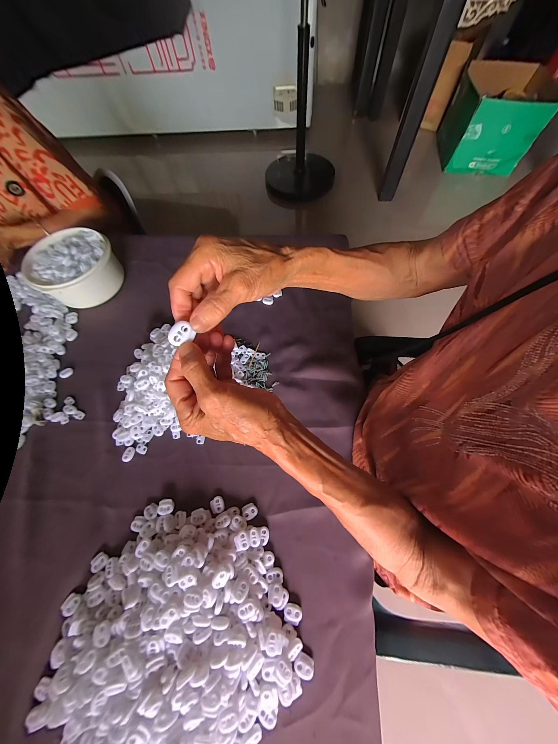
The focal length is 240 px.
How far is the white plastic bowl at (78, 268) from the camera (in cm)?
50.0
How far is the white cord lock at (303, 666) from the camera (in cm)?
27.7
